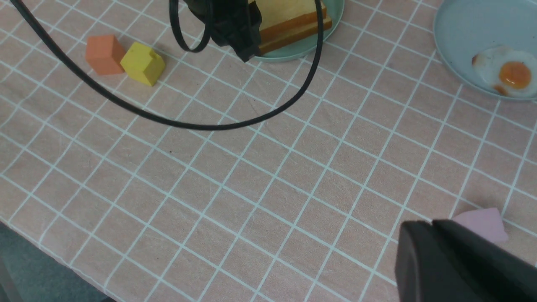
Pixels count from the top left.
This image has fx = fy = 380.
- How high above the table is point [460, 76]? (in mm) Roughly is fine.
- Around 19 mm.
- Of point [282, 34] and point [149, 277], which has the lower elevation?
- Point [149, 277].
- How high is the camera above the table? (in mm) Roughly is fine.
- Around 427 mm.
